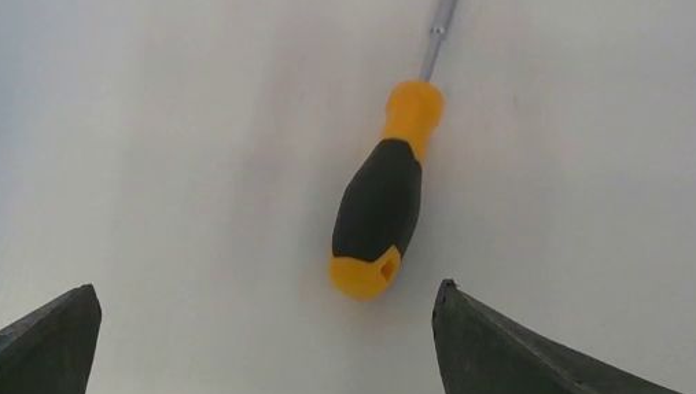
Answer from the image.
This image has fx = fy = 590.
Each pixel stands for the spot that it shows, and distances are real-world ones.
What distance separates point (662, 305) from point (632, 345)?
Around 0.023 m.
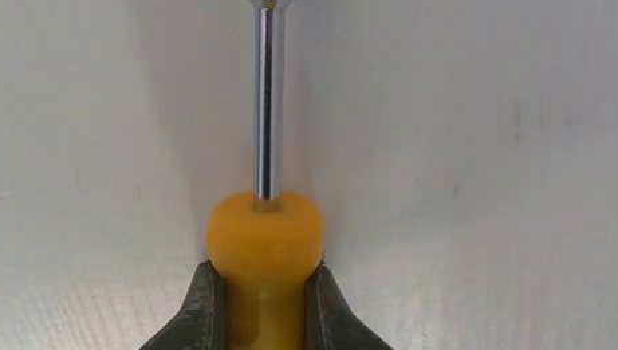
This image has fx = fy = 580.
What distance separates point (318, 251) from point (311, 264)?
Around 0.003 m.
